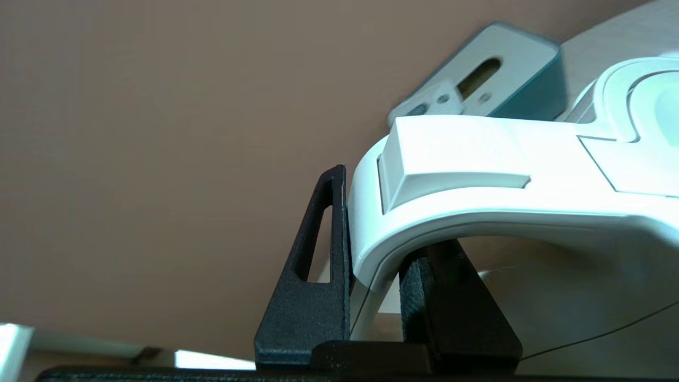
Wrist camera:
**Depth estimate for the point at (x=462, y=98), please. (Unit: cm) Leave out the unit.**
40

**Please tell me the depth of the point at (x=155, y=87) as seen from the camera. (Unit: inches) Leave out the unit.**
14

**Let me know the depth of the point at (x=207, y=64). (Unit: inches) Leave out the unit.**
14

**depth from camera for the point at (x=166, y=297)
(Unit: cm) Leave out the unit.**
55

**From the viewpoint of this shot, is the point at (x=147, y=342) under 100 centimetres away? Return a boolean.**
True

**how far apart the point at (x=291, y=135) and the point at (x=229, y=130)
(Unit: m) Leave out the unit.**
0.08

